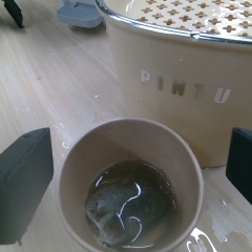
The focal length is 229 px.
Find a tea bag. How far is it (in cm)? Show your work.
Pixel: (128, 207)
Opposite edges: (92, 229), (160, 172)
Size in the image = sqrt((160 - 92)^2 + (229 - 172)^2) = 89 px
Physical size: about 5.7 cm
Distance = focal length * physical size / size in the image = 229 * 5.7 / 89 = 14.7 cm
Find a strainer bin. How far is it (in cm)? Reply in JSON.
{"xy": [221, 67], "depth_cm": 10.6}
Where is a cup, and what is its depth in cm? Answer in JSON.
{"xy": [131, 184], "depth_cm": 15.5}
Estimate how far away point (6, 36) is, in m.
0.351
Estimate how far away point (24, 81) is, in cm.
28.5
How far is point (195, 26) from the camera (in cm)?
14.5
